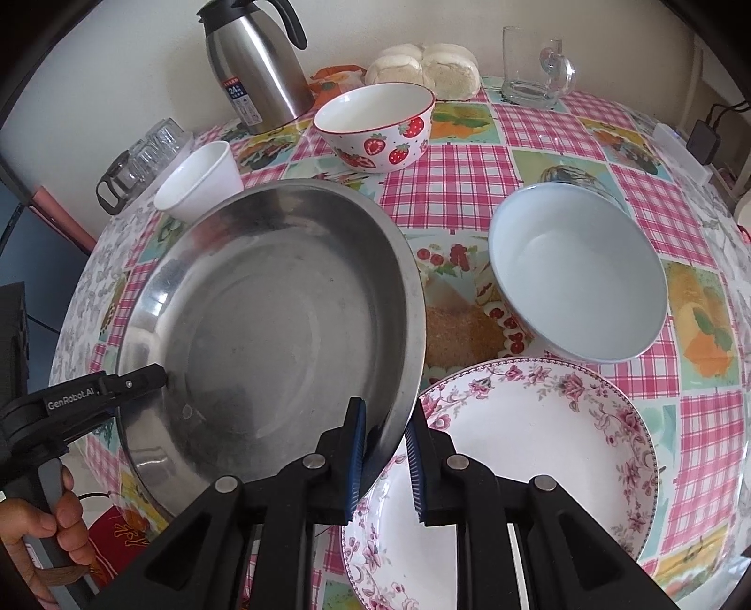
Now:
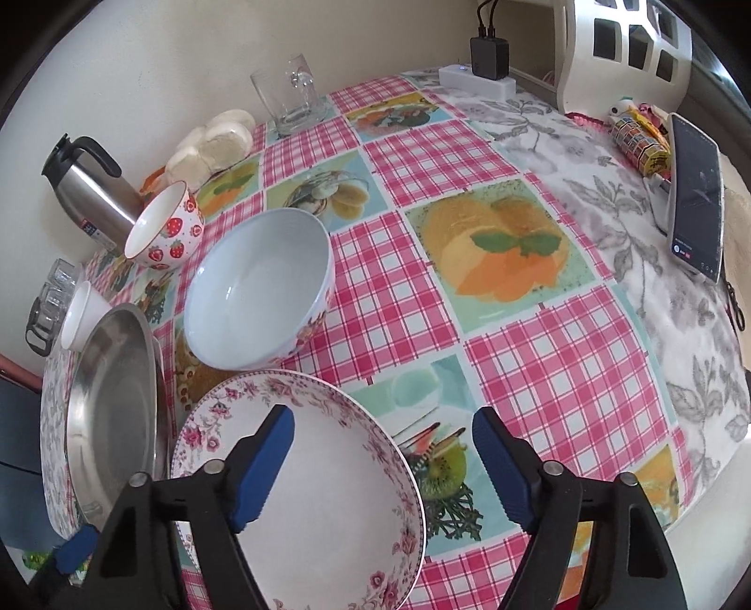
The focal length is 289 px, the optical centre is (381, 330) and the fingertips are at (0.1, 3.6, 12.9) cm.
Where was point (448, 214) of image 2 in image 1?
[682, 281]
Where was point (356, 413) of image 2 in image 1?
[640, 437]
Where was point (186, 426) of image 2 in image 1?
[427, 394]
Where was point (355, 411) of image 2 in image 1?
[639, 435]
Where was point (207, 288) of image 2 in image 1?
[519, 225]
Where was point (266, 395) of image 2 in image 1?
[547, 388]
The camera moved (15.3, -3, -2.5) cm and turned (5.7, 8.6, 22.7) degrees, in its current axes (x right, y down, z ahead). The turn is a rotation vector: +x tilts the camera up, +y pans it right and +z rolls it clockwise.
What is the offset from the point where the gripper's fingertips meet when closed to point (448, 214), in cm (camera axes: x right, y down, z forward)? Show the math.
Same point in image 1: (682, 281)
Lens distortion: too large to triangulate
Depth ≈ 21.2 cm
Right of the camera ≈ 5.4 cm
Down from the camera ≈ -9.2 cm
From the fingertips = (right, down, depth) - fingertips = (5.4, -9.2, 21.2) - (0.1, 3.6, 12.9) = (5.3, -12.8, 8.3) cm
Is that point where the fingertips would close? no
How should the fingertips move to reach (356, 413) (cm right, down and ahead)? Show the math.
Same point in image 1: (640, 437)
Lens distortion: too large to triangulate
Depth ≈ 14.6 cm
Right of the camera = (x - centre x) * depth / focal length = (356 - 381) * 14.6 / 289 = -1.3 cm
Down from the camera = (y - centre y) * depth / focal length = (413 - 330) * 14.6 / 289 = 4.2 cm
From the fingertips = (right, down, depth) - fingertips = (-1.3, 4.2, 14.6) - (0.1, 3.6, 12.9) = (-1.4, 0.6, 1.7) cm
Is that point where the fingertips would close? maybe
